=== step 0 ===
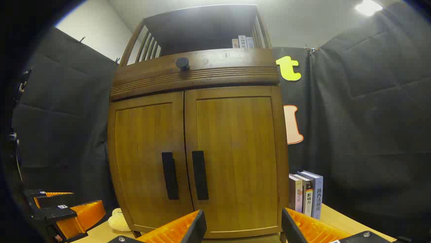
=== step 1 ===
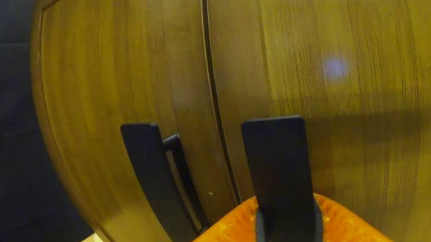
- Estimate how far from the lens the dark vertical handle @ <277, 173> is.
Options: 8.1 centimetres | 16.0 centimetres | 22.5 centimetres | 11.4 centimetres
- 11.4 centimetres
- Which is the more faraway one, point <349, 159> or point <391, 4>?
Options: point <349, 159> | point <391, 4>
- point <349, 159>
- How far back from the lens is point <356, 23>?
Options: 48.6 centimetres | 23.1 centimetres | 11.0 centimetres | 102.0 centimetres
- 11.0 centimetres
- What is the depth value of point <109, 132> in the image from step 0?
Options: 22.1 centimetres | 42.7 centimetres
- 42.7 centimetres
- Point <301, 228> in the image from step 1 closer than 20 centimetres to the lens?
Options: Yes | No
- Yes
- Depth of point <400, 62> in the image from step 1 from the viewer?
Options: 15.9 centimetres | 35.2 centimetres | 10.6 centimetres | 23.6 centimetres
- 10.6 centimetres
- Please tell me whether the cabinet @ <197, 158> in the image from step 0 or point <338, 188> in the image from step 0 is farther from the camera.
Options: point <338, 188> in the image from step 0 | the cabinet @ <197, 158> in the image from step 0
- point <338, 188> in the image from step 0
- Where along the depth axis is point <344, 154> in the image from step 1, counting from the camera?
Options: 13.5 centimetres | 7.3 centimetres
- 13.5 centimetres
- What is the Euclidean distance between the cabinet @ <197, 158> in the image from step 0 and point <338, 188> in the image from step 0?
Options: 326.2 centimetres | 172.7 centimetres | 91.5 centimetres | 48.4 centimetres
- 91.5 centimetres
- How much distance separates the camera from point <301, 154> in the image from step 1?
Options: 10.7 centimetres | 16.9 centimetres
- 10.7 centimetres
